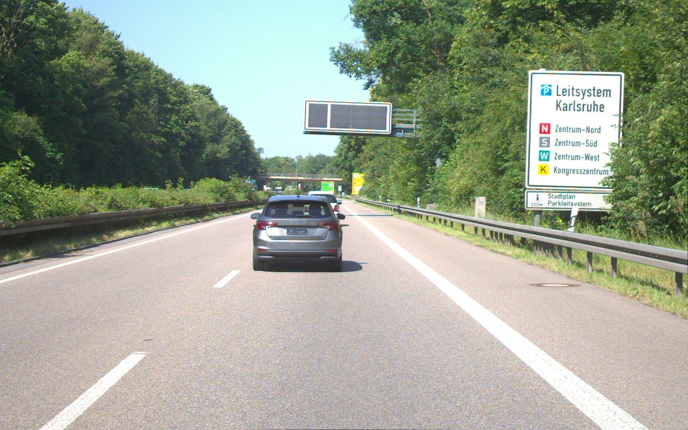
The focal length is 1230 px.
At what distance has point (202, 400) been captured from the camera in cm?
880

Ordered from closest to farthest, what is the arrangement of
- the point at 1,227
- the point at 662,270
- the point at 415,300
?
the point at 415,300 < the point at 662,270 < the point at 1,227

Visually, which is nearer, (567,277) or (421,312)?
(421,312)

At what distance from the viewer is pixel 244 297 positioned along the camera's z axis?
1715cm

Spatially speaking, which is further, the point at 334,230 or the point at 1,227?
the point at 1,227

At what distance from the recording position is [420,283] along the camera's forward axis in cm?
2012

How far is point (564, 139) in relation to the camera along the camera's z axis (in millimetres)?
31428

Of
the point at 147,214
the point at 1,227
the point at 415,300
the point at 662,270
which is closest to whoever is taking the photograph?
the point at 415,300

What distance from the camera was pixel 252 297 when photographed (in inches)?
678

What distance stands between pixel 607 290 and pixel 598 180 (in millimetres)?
12816

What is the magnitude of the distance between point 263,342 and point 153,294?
564 cm

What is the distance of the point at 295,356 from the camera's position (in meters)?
11.2

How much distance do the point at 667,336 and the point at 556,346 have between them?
5.36 feet

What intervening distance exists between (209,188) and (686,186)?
53012 millimetres

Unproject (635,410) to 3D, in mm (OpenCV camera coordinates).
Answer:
(2053, 1388, 8563)

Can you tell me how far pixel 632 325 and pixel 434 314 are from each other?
2.47 m

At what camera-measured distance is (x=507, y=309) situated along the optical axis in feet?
52.1

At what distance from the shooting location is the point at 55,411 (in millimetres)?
8321

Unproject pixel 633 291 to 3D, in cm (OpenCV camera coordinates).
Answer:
(439, 120, 1846)

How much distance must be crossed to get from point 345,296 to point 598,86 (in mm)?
15933

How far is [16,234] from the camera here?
92.5 ft

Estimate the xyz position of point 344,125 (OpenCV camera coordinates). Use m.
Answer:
(0.20, -5.44, 78.68)

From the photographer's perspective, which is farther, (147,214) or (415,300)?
(147,214)
